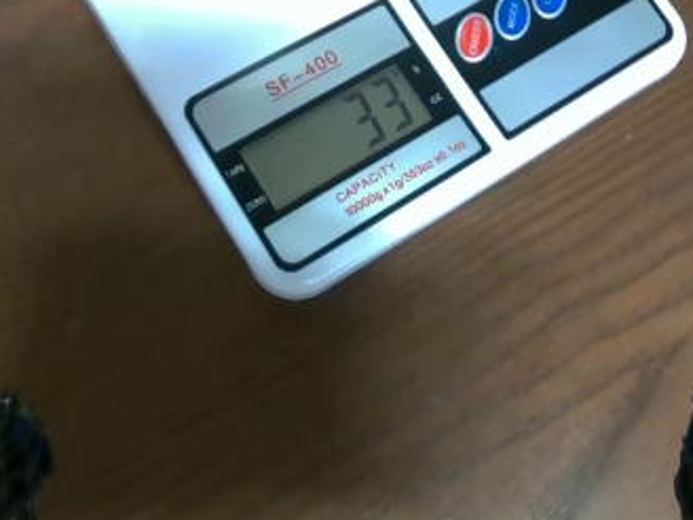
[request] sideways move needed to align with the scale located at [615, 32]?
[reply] Just about 7.5 centimeters to the right.
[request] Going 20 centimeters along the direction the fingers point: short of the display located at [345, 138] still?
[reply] no
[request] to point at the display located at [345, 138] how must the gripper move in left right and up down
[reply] I'd say 0.6 centimeters to the left and 0.5 centimeters up.
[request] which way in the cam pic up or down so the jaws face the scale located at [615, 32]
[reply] Up, toward the scale located at [615, 32].
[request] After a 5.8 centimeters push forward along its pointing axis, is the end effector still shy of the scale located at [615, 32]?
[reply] yes
